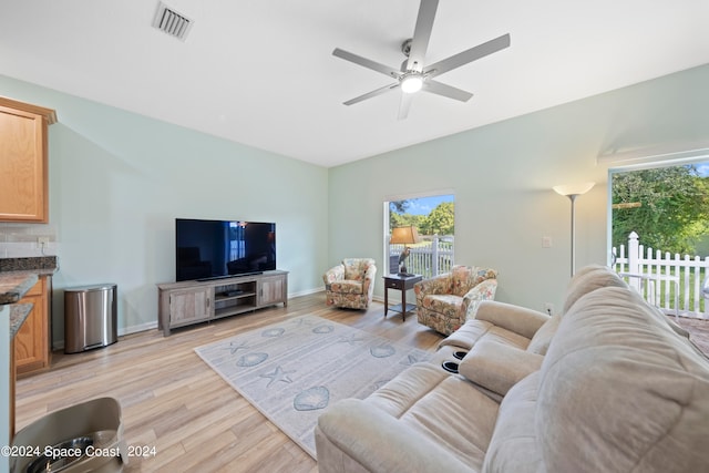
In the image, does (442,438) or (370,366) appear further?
(370,366)

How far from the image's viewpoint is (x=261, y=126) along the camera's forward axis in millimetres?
3537

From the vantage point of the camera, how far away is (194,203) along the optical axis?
369cm

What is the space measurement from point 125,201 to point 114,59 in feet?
5.28

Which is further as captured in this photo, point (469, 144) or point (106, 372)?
point (469, 144)

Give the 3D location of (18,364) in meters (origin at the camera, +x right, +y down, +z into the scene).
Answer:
(-2.88, 1.10, 2.20)

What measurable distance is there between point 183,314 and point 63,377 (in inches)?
42.2

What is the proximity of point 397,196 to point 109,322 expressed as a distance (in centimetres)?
413

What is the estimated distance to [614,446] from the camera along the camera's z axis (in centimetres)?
42

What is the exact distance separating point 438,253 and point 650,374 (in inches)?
153

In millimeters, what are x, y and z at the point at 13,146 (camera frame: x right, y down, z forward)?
(-3049, -803, 2295)

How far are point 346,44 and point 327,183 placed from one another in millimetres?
3641

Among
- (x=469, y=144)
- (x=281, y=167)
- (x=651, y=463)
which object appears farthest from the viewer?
(x=281, y=167)

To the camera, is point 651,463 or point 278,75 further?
point 278,75

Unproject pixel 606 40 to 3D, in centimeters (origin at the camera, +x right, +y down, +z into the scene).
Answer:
(195, -152, 198)

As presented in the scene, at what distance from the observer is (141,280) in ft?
10.7

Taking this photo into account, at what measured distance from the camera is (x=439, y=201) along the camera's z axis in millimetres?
4129

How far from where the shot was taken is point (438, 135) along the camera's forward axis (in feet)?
12.7

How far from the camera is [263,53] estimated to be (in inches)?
83.6

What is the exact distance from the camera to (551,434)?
0.52 m

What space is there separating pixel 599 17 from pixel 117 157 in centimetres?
476

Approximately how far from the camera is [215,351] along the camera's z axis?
2.66 meters

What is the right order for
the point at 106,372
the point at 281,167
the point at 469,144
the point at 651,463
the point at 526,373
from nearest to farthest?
1. the point at 651,463
2. the point at 526,373
3. the point at 106,372
4. the point at 469,144
5. the point at 281,167
